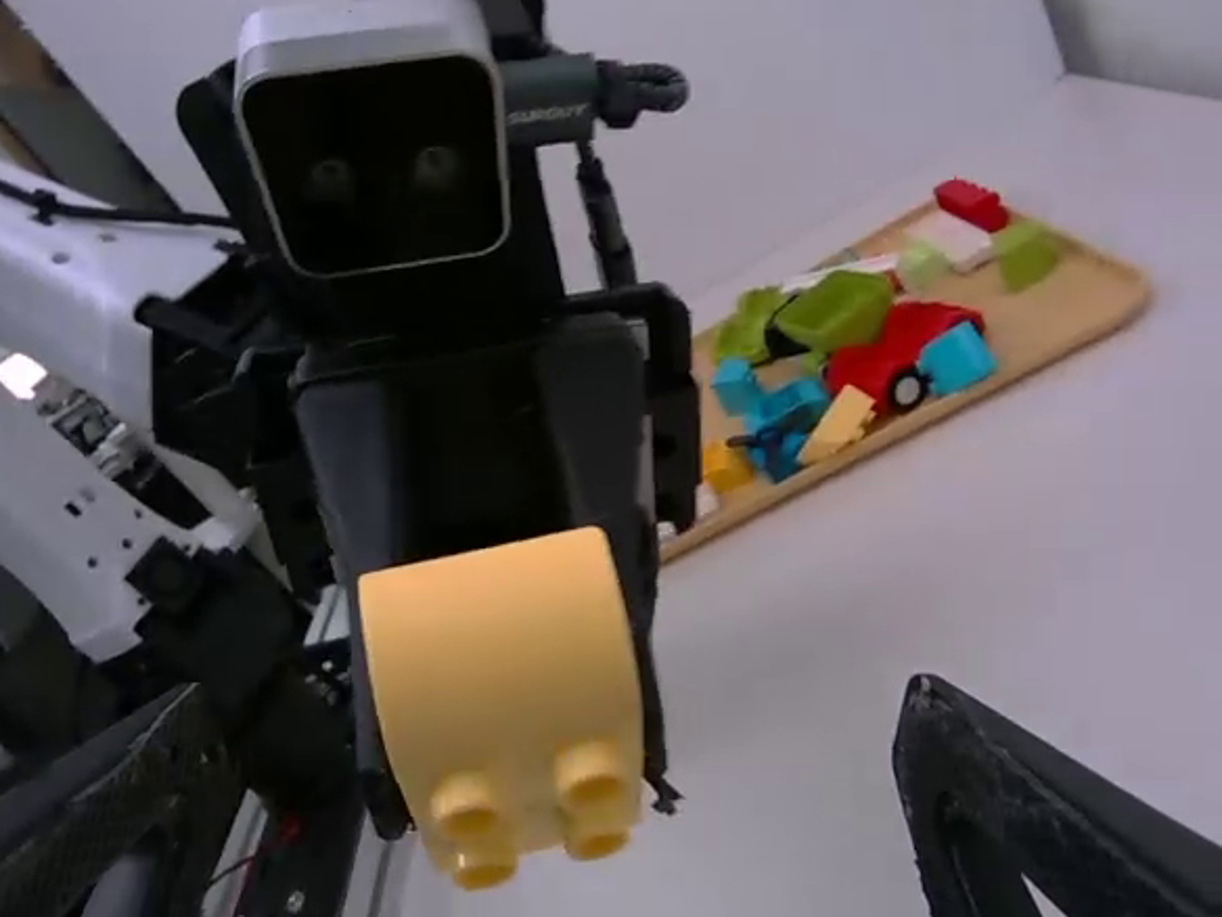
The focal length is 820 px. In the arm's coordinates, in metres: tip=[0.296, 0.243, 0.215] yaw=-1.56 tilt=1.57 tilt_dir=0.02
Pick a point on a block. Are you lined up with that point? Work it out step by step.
Block: pixel (505, 687)
Going straight down, the gripper lands at: (621, 795)
Error right in the picture ≈ -0.006 m
Error up in the picture ≈ 0.007 m
Picture right, in the arm's axes = (cos(yaw), sin(yaw)) = (cos(-1.56), sin(-1.56)) = (0.011, -1.000)
Picture up, in the arm's axes = (-sin(yaw), cos(yaw)) = (1.000, 0.011)
Move = error right * picture right + error up * picture up = -0.006 * (0.011, -1.000) + 0.007 * (1.000, 0.011) = (0.007, 0.006) m
Goal = tip + move = (0.296, 0.243) + (0.007, 0.006) = (0.303, 0.249) m
Length of the move = sqrt(0.007^2 + 0.006^2) = 0.009 m
Lined up (within 0.02 m)? 0.009 < 0.02, so yes
